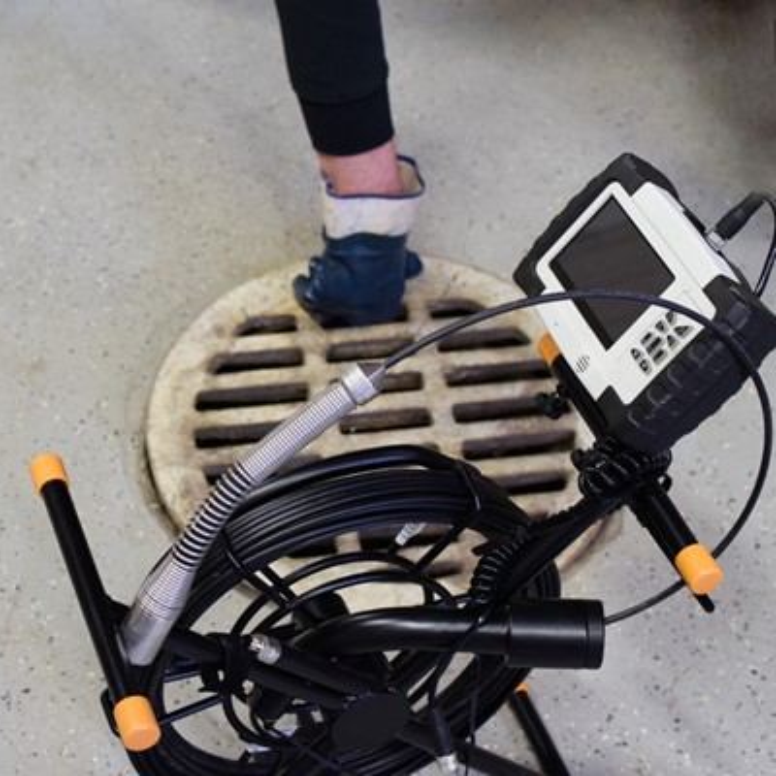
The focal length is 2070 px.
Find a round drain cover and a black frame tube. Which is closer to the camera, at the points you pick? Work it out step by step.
Round drain cover: pixel (410, 408), depth ~ 241.9 cm
Black frame tube: pixel (88, 588), depth ~ 182.3 cm
Comparison: 182.3 < 241.9
Closer: black frame tube
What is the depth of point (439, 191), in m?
2.72
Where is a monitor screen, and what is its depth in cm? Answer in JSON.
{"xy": [612, 270], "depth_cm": 177.0}
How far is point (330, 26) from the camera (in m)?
2.26
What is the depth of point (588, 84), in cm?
287.9
